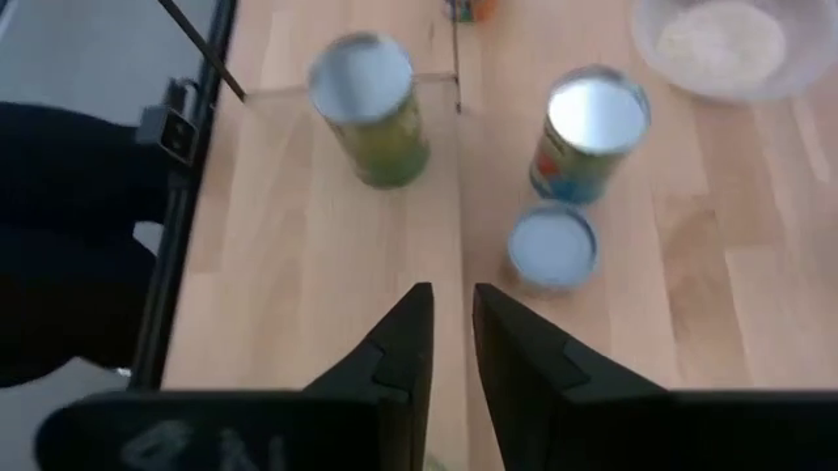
Q1. Which would be the incorrect pick if the instruction was 'take the one on the left in this view', the green-labelled can at [362, 96] or the shiny-topped can at [597, 119]?
A1. the shiny-topped can

Q2. Which side of the green-labelled can at [362, 96], left or right from the camera's view, is nearer to the shiny-topped can at [597, 119] for a hand to reach in?
A2. right

